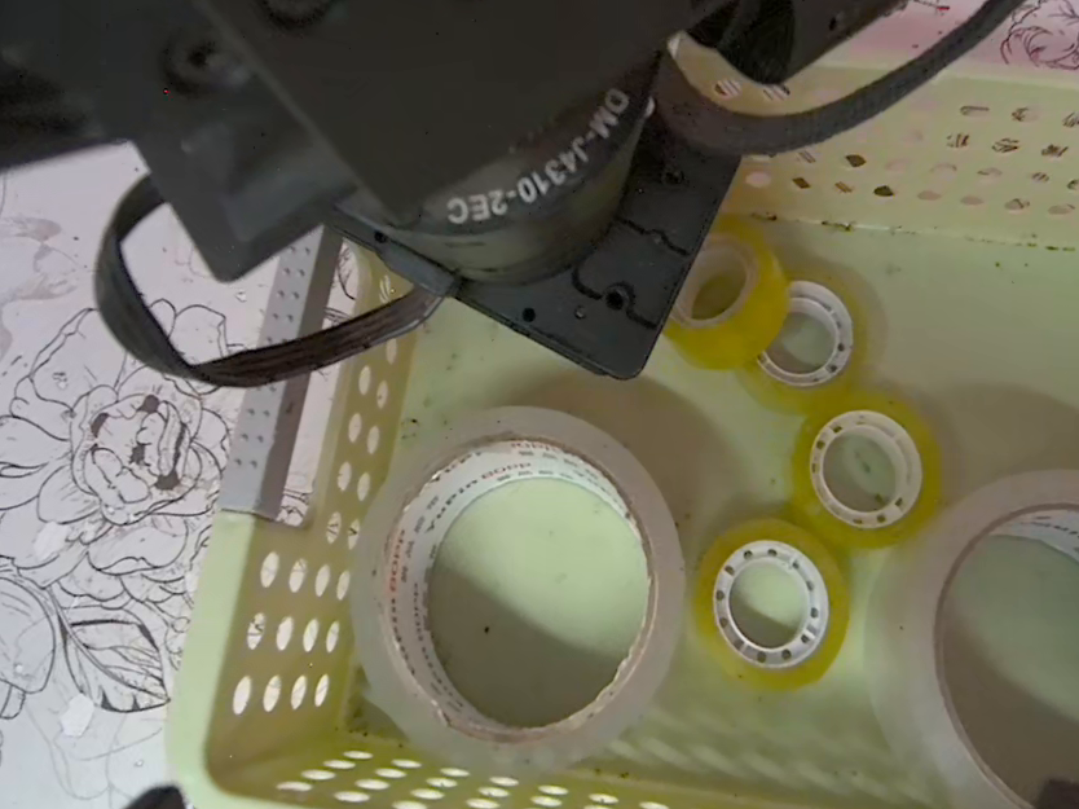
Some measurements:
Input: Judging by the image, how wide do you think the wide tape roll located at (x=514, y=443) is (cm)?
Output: The wide tape roll located at (x=514, y=443): about 9.3 cm.
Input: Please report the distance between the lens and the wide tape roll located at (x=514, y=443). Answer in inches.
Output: Approximately 10.5 in.
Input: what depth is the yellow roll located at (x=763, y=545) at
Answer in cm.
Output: Roughly 28.4 cm from the viewpoint.
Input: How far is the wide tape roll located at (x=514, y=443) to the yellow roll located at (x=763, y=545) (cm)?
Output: My estimate is 8.7 cm.
